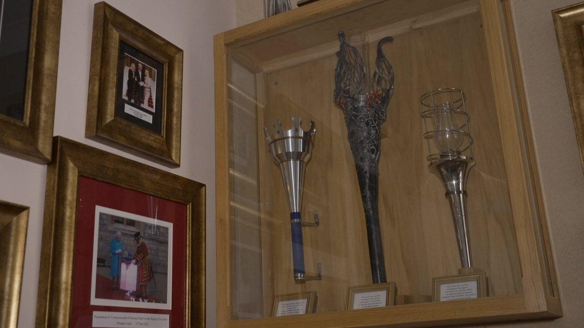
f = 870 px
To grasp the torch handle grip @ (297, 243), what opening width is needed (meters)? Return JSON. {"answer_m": 0.03}
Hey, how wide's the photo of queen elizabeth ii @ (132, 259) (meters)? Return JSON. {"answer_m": 0.18}
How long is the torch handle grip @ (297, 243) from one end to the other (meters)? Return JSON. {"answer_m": 0.15}
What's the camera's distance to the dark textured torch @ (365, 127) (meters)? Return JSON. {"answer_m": 2.12}
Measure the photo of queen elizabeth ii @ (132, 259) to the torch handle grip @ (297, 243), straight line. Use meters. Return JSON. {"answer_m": 0.42}
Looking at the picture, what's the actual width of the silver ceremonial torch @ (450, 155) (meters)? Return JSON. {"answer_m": 0.10}
